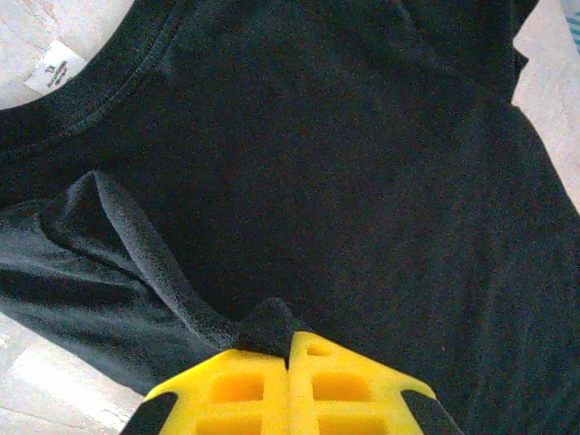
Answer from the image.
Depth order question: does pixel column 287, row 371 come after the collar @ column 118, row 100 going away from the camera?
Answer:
No.
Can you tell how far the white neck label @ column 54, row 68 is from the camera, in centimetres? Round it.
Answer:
20 centimeters.
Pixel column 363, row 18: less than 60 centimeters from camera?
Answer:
Yes.
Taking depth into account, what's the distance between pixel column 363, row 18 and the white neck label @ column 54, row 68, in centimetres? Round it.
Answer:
20 centimeters.
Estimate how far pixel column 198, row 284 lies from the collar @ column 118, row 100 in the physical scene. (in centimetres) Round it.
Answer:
12 centimeters.
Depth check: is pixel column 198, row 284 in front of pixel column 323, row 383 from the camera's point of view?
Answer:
No.
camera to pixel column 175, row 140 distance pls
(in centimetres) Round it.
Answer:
22 centimeters.
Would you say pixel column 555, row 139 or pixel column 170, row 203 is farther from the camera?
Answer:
Pixel column 555, row 139.
